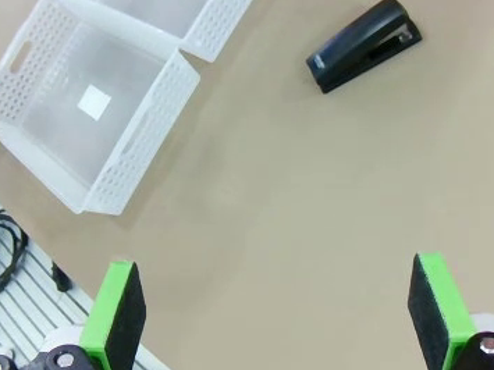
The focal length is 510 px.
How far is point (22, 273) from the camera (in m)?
0.787
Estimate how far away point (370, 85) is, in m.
0.511
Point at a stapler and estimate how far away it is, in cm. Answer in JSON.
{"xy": [366, 42], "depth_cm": 48.1}
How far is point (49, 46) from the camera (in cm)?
69.9
